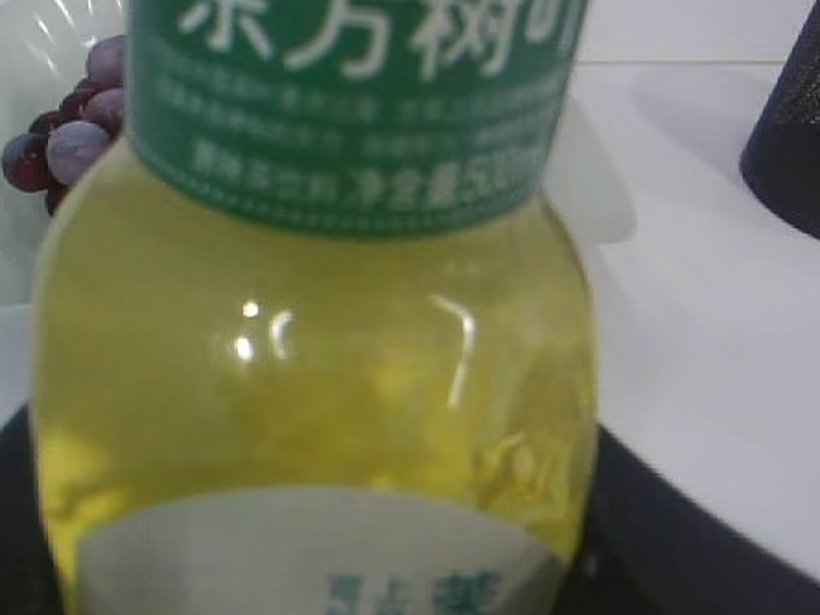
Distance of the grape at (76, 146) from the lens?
24.4 cm

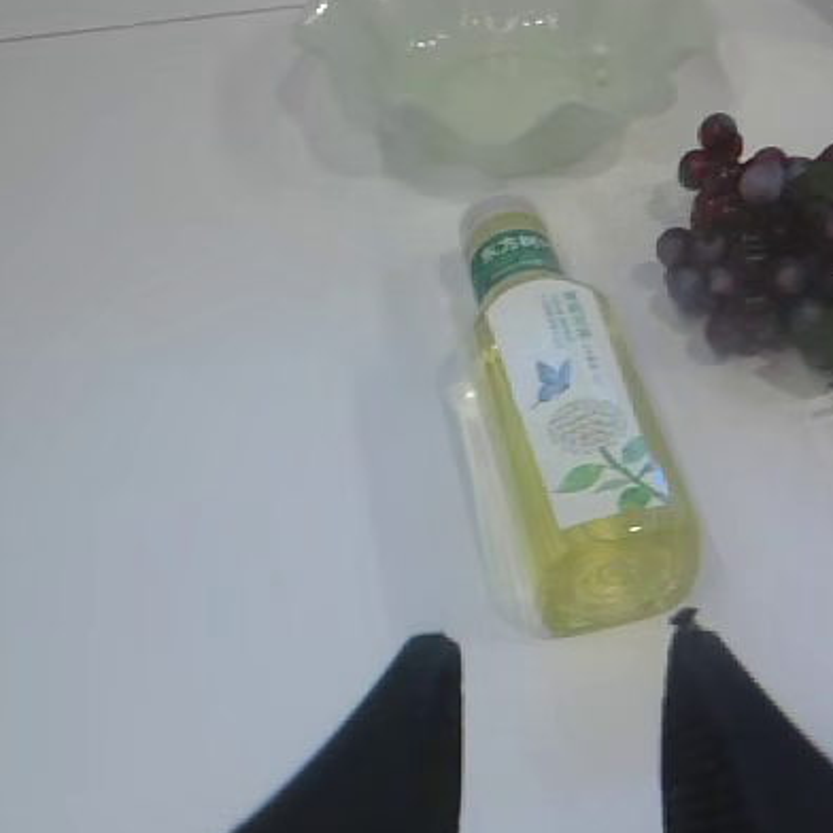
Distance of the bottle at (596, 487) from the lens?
35.7 cm

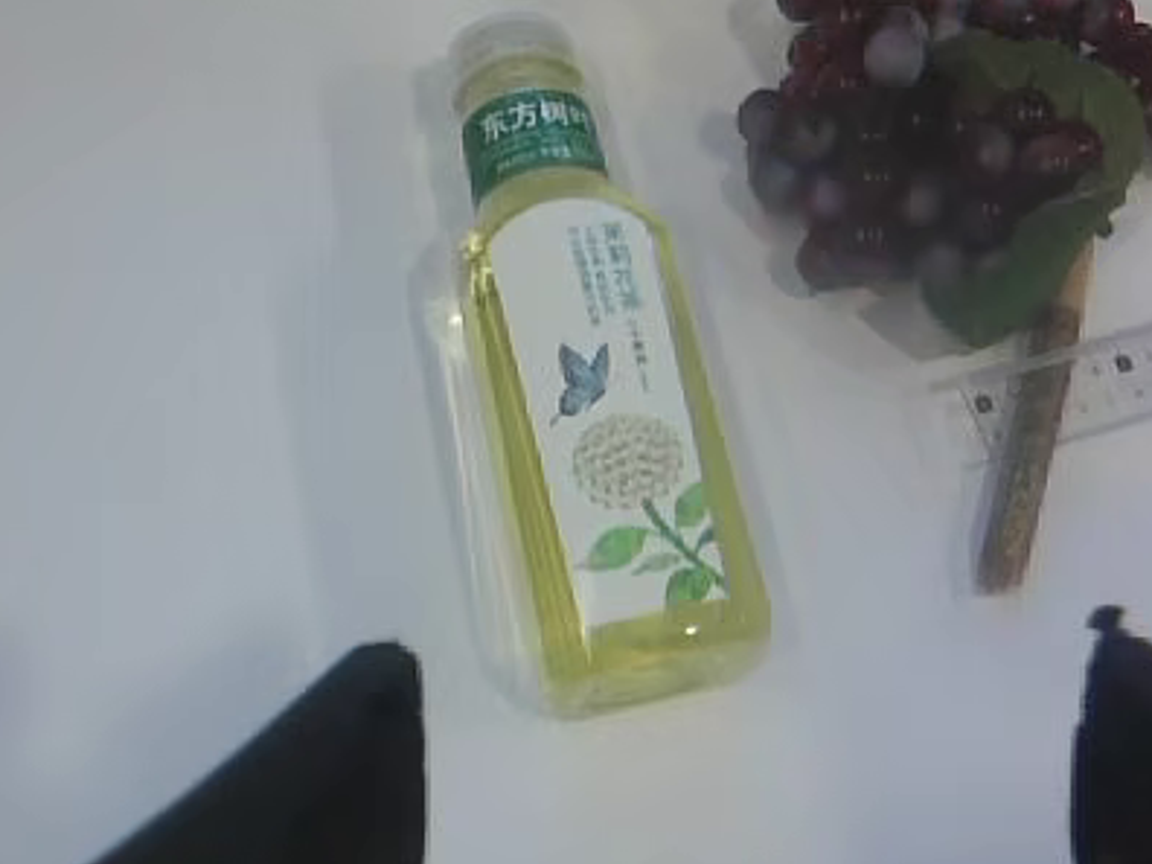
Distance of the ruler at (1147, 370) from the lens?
46.7 cm

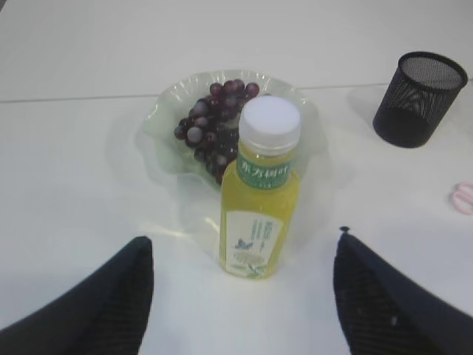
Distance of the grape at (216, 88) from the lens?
46.0 cm

